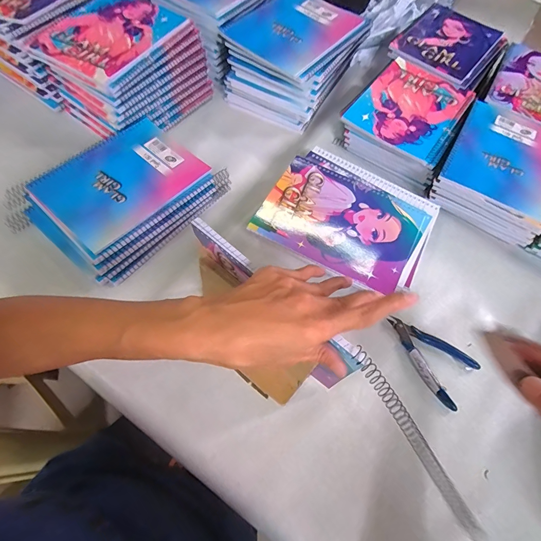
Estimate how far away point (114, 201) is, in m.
0.449
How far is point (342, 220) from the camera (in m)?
0.441
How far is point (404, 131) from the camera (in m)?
0.541
